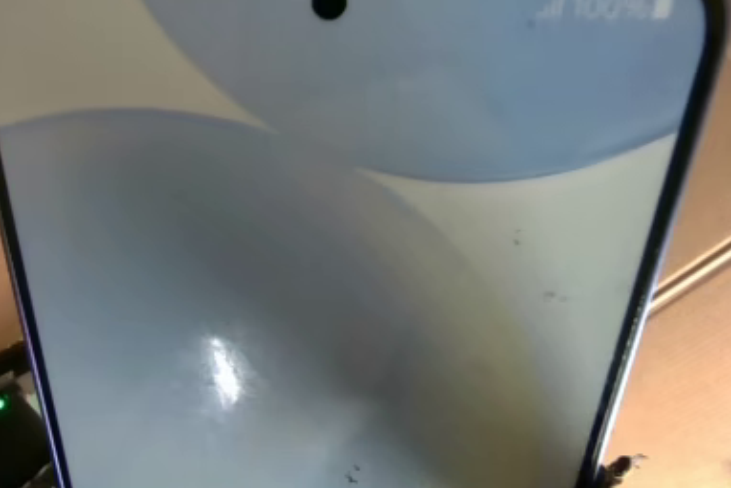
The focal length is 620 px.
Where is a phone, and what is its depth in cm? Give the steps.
Position in the image: (330, 295)
Opposite edges: (20, 294), (649, 294)
Size in pixels = 649 - 20 = 629 px
True size: about 7.5 cm
Depth = focal length * true size / size in pixels = 620 * 7.5 / 629 = 7.4 cm
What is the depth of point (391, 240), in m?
0.071
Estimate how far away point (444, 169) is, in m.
0.067
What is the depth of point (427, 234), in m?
0.071
